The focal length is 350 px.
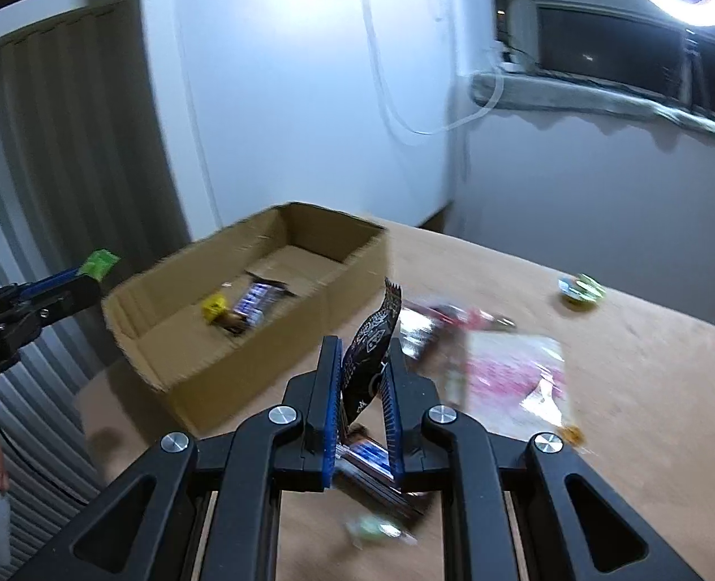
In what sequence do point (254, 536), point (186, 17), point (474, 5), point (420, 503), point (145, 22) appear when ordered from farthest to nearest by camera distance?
point (474, 5) → point (186, 17) → point (145, 22) → point (420, 503) → point (254, 536)

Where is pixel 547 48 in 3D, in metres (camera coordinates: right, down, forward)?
(0.798, -0.981, 1.027)

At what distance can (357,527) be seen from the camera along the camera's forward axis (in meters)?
0.18

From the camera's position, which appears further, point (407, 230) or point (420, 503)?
point (407, 230)

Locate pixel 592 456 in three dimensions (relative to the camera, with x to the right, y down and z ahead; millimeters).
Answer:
(166, 123, 187)

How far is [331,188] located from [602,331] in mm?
417

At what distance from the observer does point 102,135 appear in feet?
1.06

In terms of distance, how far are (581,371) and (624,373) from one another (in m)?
0.05

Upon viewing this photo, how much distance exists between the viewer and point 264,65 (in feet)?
1.13

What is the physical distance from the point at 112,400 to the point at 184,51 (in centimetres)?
35.3

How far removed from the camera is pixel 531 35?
1.01 meters

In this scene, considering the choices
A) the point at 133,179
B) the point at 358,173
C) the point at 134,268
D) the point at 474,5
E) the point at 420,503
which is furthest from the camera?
the point at 474,5

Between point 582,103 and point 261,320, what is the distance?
0.71 meters

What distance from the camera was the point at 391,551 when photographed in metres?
0.16

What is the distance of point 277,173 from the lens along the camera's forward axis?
426 mm

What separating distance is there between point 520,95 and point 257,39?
0.57m

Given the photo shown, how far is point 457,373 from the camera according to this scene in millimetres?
236

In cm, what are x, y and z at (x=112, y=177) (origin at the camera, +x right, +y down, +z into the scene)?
(-32.1, -14.0, 35.7)

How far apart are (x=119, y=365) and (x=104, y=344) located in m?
0.18

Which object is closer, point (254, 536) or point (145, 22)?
point (254, 536)

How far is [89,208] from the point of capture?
347 mm

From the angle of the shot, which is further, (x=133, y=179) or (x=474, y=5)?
(x=474, y=5)

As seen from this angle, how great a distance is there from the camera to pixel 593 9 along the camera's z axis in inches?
30.32
